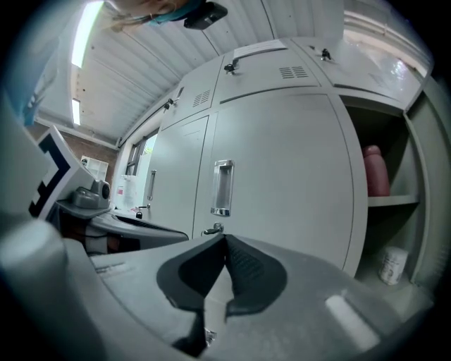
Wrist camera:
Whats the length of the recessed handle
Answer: The real-world length of the recessed handle comes to approximately 108 mm.
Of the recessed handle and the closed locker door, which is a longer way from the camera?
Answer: Comparing the closed locker door and the recessed handle, the more distant object is the recessed handle.
